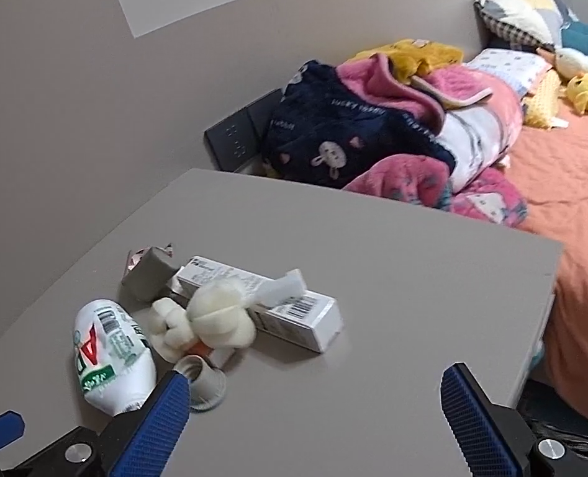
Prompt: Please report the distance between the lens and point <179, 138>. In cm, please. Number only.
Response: 53.4

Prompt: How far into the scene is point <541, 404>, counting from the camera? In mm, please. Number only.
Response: 680

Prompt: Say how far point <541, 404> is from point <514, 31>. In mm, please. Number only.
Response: 1418

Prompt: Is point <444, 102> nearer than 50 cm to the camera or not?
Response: No.

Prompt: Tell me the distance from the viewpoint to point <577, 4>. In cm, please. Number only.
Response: 158.5

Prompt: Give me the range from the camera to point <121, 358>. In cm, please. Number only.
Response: 24.7

